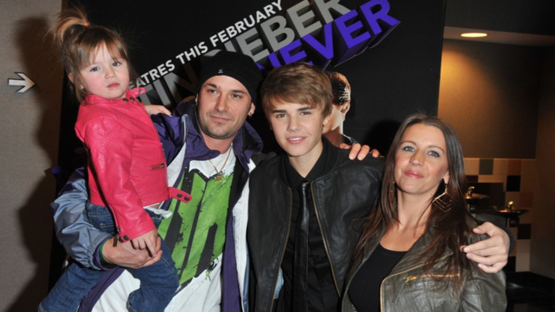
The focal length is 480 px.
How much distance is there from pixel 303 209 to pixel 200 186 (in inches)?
20.3

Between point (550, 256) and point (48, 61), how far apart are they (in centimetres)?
586

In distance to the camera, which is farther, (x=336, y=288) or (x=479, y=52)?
(x=479, y=52)

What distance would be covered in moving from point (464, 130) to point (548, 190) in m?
1.29

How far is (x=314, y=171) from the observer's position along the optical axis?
7.50 feet

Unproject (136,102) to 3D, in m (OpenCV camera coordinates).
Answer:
(-0.60, -0.23, 2.05)

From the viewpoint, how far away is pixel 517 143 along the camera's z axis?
5.95 m

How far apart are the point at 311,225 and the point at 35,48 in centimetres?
243

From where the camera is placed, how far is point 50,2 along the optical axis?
3373 mm

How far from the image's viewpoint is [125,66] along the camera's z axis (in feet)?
6.52

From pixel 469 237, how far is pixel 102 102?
151 cm

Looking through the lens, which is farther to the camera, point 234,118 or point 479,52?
point 479,52

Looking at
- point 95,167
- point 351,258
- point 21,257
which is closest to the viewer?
point 95,167

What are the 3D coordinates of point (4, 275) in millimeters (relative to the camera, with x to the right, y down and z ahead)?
(-1936, 849, 3434)

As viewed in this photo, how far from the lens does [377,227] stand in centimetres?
210

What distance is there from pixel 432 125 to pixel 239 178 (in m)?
0.96

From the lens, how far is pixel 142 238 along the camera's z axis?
1834 millimetres

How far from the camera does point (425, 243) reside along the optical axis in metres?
1.87

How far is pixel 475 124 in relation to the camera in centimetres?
579

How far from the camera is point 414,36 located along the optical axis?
384cm

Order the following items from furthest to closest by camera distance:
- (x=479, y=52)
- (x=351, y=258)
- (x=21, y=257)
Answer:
(x=479, y=52) → (x=21, y=257) → (x=351, y=258)

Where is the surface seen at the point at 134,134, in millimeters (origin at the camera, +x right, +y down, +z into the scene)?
(-577, -85, 1946)

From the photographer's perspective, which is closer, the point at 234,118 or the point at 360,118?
the point at 234,118
